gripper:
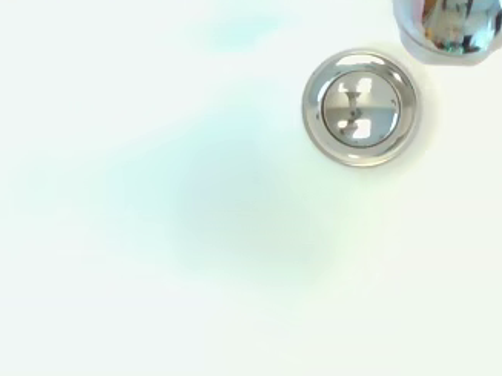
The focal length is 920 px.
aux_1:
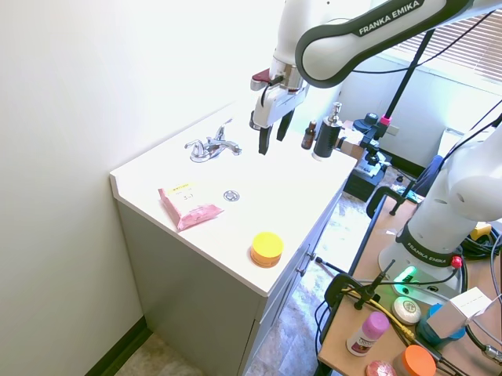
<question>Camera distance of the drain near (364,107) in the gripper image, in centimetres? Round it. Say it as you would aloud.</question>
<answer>forty-two centimetres</answer>
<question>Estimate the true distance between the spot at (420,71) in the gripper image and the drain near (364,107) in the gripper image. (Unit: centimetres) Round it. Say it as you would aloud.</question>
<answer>three centimetres</answer>
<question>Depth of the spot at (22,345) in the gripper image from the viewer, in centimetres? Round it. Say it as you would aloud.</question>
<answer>forty-two centimetres</answer>
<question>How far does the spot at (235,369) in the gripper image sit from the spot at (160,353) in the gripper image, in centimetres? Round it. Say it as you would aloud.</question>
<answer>three centimetres</answer>
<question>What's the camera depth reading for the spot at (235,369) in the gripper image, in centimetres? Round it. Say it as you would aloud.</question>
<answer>forty-two centimetres</answer>
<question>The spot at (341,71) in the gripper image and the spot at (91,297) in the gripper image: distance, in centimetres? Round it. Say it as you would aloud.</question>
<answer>fifteen centimetres</answer>
